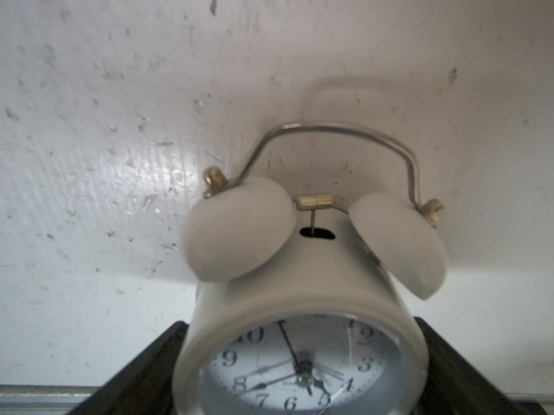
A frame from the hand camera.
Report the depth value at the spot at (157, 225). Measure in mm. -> 105 mm
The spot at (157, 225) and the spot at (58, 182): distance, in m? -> 0.037 m
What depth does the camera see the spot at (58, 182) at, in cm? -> 9.5 cm
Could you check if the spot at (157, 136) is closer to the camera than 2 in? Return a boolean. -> false
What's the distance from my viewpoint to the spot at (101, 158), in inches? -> 3.6 in
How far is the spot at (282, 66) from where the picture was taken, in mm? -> 78 mm
